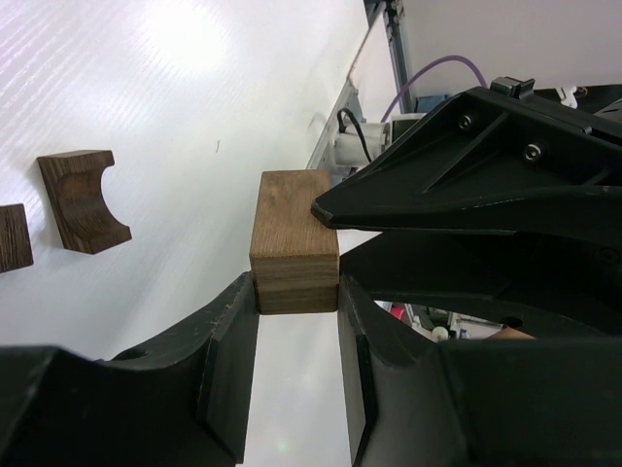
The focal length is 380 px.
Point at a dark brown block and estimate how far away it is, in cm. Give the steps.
Pixel: (294, 250)
Edge pixels: (252, 243), (337, 240)
Apparent span = sqrt((337 - 252)**2 + (243 - 240)**2) = 85 px
Real span ~ 2.9 cm
Depth = focal length * real span / apparent span = 380 * 2.9 / 85 = 13.0 cm
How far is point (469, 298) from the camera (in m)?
0.15
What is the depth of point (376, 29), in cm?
69.5
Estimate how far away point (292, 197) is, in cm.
15.1
